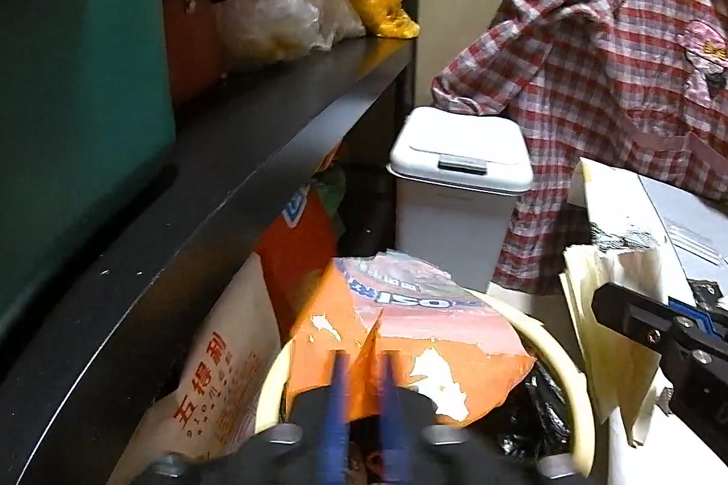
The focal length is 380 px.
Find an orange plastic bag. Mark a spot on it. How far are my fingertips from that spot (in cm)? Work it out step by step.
Where the fingertips would meet: pixel (364, 365), depth: about 13.1 cm
Orange plastic bag: pixel (453, 347), depth: about 14.8 cm
Forward = object depth - fingertip depth = 14.8 - 13.1 = 1.7 cm
Right of the fingertips: about 3.6 cm
Down from the fingertips: about -0.2 cm
Distance = sqrt(forward^2 + right^2 + down^2) = sqrt(1.7^2 + 3.6^2 + (-0.2)^2) = 4.0 cm
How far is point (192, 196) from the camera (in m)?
0.168
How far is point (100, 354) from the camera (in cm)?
10.2
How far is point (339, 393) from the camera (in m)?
0.095
